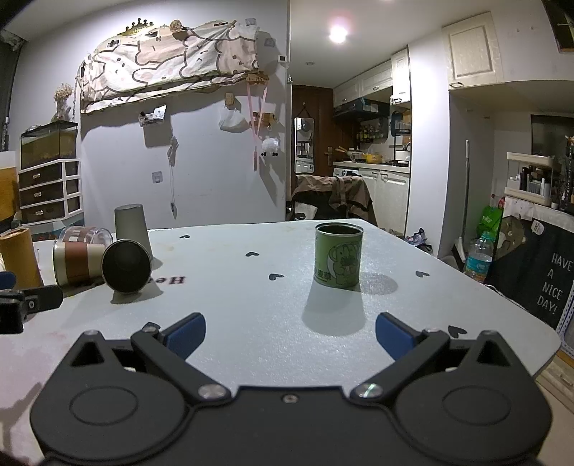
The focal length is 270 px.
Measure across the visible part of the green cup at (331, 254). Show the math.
True span ≈ 7.0 cm
Opposite edges: (315, 253), (360, 257)
Span in pixels = sqrt((360 - 315)^2 + (257 - 253)^2) = 45 px
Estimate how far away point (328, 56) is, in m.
2.073
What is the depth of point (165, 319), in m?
0.305
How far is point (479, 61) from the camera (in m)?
0.965
